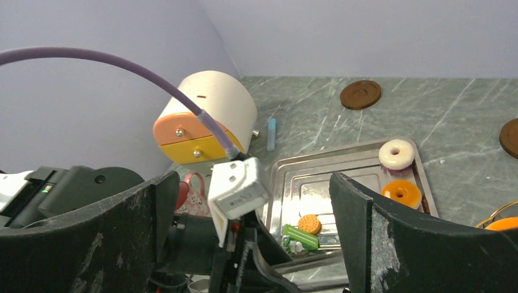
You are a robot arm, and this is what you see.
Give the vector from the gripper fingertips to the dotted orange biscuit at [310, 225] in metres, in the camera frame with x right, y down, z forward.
(0.102, 0.149, 0.405)

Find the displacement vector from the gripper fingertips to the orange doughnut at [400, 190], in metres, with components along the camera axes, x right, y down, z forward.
(0.264, 0.067, 0.349)

